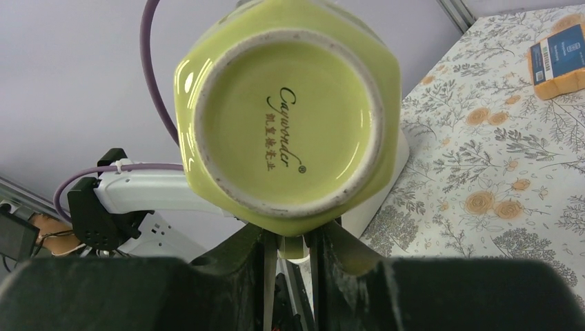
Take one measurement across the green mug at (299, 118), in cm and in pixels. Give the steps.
True size ≈ 5.9 cm
Edge pixels: (176, 118), (399, 118)
Apparent size = 399 - 176 = 223 px
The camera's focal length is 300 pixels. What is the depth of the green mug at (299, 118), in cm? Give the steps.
Distance from the camera = focal length × true size / apparent size = 300 × 5.9 / 223 = 7.9 cm
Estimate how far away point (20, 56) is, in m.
0.623
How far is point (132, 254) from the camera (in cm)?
46.1
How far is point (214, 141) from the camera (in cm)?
7.6
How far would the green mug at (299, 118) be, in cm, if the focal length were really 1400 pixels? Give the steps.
Distance from the camera = focal length × true size / apparent size = 1400 × 5.9 / 223 = 37.0 cm
